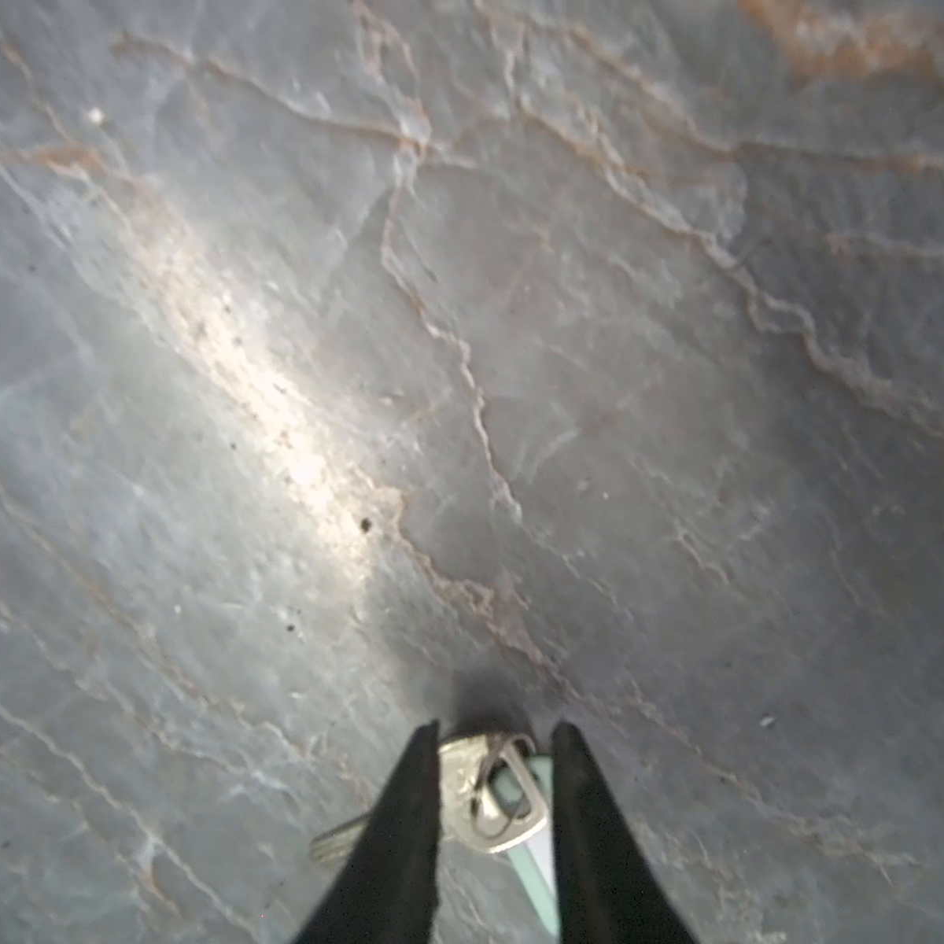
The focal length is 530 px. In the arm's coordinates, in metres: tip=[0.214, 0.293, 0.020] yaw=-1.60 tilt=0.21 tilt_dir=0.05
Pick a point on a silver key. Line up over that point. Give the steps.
Silver key: at (479, 789)
Where the gripper would land: (488, 714)
Offset right in the picture ≈ -0.003 m
Offset up in the picture ≈ -0.014 m
Picture right, in the arm's axes = (cos(yaw), sin(yaw)) = (cos(-1.60), sin(-1.60)) = (-0.029, -1.000)
Picture up, in the arm's axes = (-sin(yaw), cos(yaw)) = (1.000, -0.029)
Move = offset right × picture right + offset up × picture up = -0.003 × (-0.029, -1.000) + (-0.014) × (1.000, -0.029) = (-0.014, 0.003) m
Target = tip + move = (0.214, 0.293) + (-0.014, 0.003) = (0.200, 0.296) m
Distance to move = √((-0.014)² + 0.003²) = 0.014 m
Already lined up (within 0.02 m)? 0.014 < 0.02, so yes
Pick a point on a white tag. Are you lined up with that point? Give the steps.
White tag: at (535, 868)
Where the gripper would land: (488, 714)
Offset right in the picture ≈ 0.009 m
Offset up in the picture ≈ -0.036 m
Picture right, in the arm's axes = (cos(yaw), sin(yaw)) = (cos(-1.60), sin(-1.60)) = (-0.029, -1.000)
Picture up, in the arm's axes = (-sin(yaw), cos(yaw)) = (1.000, -0.029)
Move = offset right × picture right + offset up × picture up = 0.009 × (-0.029, -1.000) + (-0.036) × (1.000, -0.029) = (-0.036, -0.008) m
Target = tip + move = (0.214, 0.293) + (-0.036, -0.008) = (0.178, 0.285) m
Distance to move = √((-0.036)² + (-0.008)²) = 0.037 m
Lined up (within 0.02 m)? 0.037 ≥ 0.02, so no
